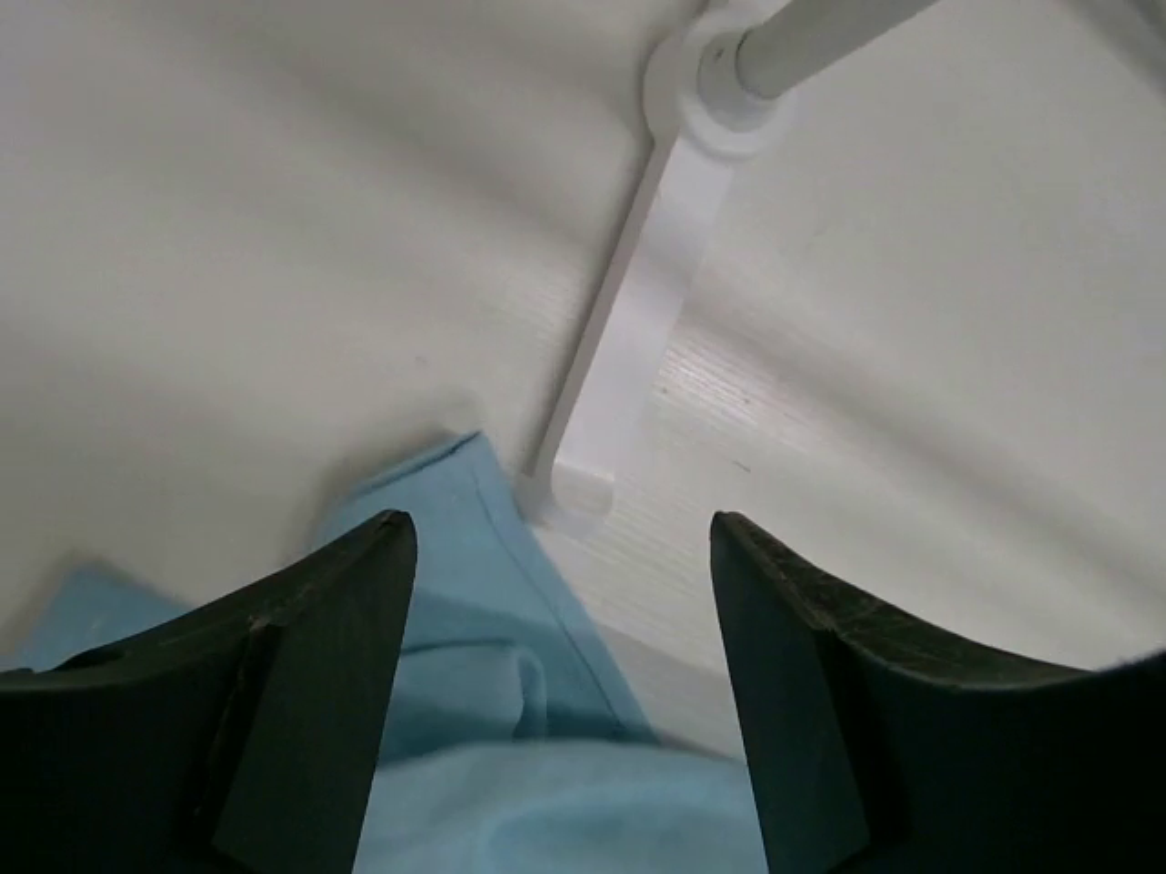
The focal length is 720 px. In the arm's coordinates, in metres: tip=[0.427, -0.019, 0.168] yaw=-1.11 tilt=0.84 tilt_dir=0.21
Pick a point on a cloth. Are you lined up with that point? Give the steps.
Cloth: at (523, 763)
Where the gripper would land if lowered straight down: (474, 457)
Offset right in the image ≈ 0.017 m
Offset up in the image ≈ -0.128 m
Image right, in the arm's axes = (cos(yaw), sin(yaw)) = (cos(-1.11), sin(-1.11)) = (0.445, -0.896)
Image up, in the arm's axes = (-sin(yaw), cos(yaw)) = (0.896, 0.445)
Move = offset right × image right + offset up × image up = 0.017 × (0.445, -0.896) + (-0.128) × (0.896, 0.445) = (-0.107, -0.072) m
Target = tip + move = (0.427, -0.019) + (-0.107, -0.072) = (0.320, -0.091) m
Length of the move = √((-0.107)² + (-0.072)²) = 0.129 m
Lined up (within 0.02 m)? 0.129 ≥ 0.02, so no
